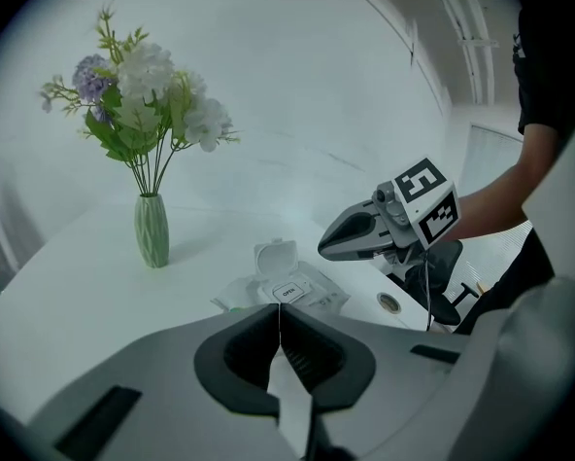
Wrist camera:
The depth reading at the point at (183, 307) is 172 mm.
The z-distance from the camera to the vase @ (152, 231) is 179 mm.
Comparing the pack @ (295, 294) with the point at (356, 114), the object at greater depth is the point at (356, 114).
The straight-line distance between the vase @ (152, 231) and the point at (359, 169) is 934 mm.
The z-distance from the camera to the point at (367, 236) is 188 mm.
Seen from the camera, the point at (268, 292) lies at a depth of 194 mm.
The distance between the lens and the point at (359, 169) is 773 mm.
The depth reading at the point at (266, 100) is 427 mm.
